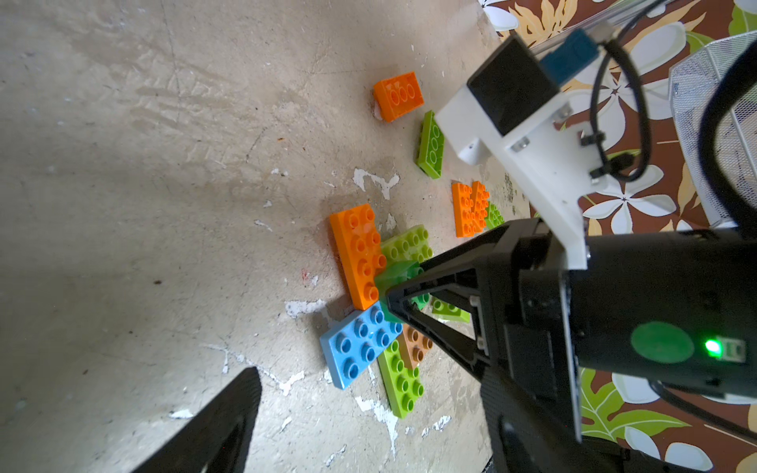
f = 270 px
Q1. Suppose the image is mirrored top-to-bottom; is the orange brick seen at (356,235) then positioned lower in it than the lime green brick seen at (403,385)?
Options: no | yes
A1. yes

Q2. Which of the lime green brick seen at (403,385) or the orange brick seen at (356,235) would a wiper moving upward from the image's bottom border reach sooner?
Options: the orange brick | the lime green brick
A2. the lime green brick

